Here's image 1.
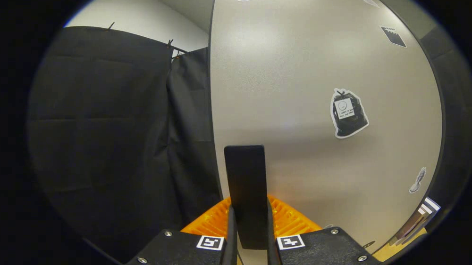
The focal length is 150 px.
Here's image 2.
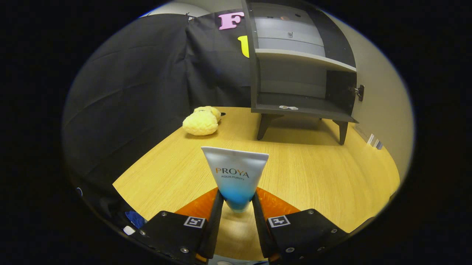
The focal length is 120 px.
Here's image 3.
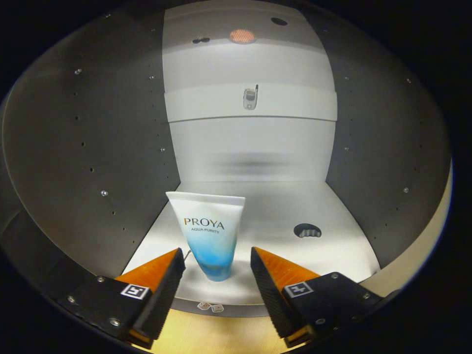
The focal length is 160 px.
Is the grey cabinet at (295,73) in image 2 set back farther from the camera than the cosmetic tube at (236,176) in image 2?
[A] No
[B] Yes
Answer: B
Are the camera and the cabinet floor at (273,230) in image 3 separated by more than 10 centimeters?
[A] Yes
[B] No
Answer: A
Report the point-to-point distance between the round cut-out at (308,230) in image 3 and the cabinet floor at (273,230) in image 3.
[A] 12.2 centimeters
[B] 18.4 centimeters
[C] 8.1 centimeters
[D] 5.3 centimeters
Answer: D
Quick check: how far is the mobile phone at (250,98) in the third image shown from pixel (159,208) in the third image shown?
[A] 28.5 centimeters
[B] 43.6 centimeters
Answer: A
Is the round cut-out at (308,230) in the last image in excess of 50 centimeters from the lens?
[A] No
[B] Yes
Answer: A
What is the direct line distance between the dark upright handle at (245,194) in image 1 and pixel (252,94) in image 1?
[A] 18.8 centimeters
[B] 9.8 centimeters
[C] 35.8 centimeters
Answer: B
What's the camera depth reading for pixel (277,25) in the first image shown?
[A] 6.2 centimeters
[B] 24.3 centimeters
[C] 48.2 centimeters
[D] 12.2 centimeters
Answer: D
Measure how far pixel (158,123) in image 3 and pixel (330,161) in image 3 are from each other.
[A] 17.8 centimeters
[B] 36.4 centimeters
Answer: B
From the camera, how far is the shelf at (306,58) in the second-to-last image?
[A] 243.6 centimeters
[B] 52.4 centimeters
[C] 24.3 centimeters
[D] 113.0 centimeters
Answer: C
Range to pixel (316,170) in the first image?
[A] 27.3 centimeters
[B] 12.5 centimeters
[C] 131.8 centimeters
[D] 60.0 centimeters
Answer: B
